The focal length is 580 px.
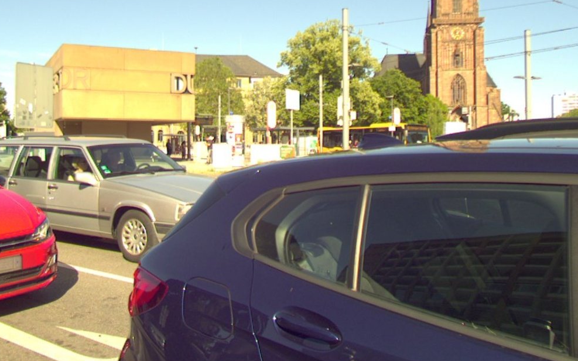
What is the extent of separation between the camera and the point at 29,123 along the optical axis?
46.1 ft

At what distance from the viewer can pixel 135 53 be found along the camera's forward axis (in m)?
37.8

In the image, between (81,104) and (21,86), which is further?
(81,104)

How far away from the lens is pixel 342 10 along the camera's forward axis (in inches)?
1015

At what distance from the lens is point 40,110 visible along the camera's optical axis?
14380 mm

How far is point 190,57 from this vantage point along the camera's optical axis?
130 feet

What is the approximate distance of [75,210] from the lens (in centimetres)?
711

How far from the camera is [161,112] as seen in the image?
38943mm

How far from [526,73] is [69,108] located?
26.5 m

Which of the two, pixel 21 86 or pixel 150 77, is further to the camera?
pixel 150 77

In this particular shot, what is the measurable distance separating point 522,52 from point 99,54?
2496cm

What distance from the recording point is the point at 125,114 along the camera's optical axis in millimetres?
37697

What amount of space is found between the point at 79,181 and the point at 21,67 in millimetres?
7600

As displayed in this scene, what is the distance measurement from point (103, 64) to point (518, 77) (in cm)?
2451

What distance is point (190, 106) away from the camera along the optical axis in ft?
131

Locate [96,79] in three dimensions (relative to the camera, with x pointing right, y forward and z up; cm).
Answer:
(-1258, 3663, 644)

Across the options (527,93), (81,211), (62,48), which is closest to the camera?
(81,211)

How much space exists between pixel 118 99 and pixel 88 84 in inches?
84.3

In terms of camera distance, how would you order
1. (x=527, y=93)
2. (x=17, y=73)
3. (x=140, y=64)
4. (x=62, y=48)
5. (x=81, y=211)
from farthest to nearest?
(x=140, y=64) → (x=62, y=48) → (x=527, y=93) → (x=17, y=73) → (x=81, y=211)

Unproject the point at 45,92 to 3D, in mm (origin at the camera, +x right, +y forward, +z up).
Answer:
(-6330, 14448, 2212)

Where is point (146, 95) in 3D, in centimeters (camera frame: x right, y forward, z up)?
(-959, 3835, 556)

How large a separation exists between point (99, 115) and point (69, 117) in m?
1.98

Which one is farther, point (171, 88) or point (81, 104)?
point (171, 88)
